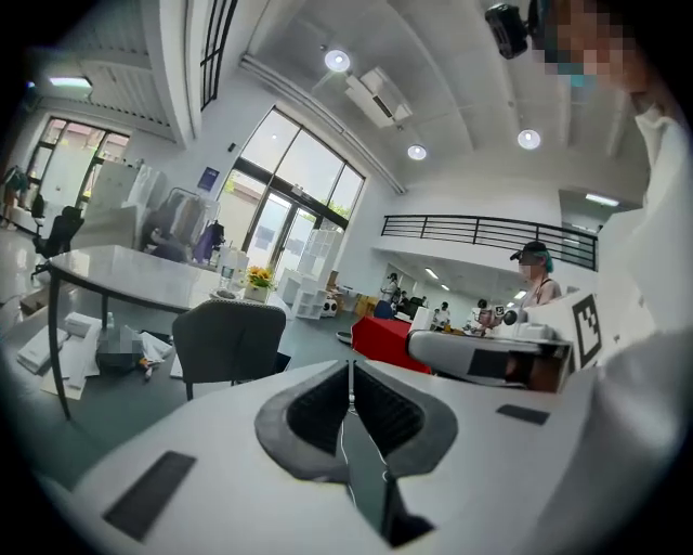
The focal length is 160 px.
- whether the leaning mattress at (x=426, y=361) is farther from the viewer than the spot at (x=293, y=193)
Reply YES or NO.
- I can't tell, because I don't see any leaning mattress.
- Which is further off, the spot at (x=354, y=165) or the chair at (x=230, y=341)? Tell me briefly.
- The spot at (x=354, y=165) is farther.
